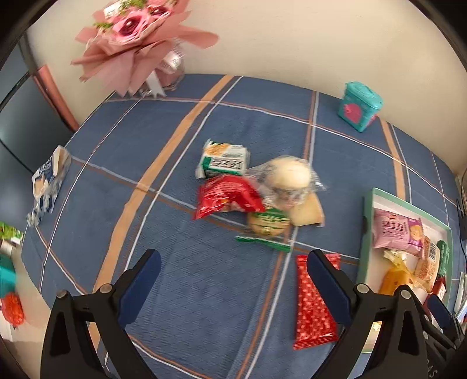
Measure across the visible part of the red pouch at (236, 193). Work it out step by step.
Real size ~ 6.9 cm
Endpoints: (197, 197), (258, 191)
Size in the image = sqrt((258 - 197)**2 + (197 - 191)**2) = 61 px
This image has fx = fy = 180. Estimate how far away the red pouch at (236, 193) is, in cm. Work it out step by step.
Depth = focal length * real size / size in the image = 180 * 6.9 / 61 = 20.4 cm
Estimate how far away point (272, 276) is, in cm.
19.5
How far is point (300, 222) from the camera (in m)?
0.204
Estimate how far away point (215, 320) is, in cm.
17.5
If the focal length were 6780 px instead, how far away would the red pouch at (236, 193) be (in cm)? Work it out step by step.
Depth = focal length * real size / size in the image = 6780 * 6.9 / 61 = 766.9 cm
